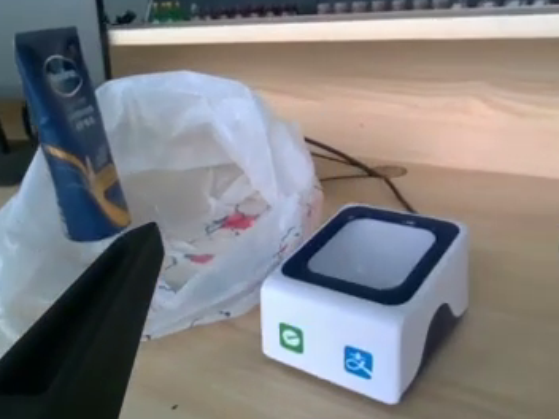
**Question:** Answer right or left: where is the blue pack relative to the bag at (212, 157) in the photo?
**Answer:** Left.

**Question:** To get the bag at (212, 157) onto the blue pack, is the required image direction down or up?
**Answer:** Up.

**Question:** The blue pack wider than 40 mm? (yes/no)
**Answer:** Yes.

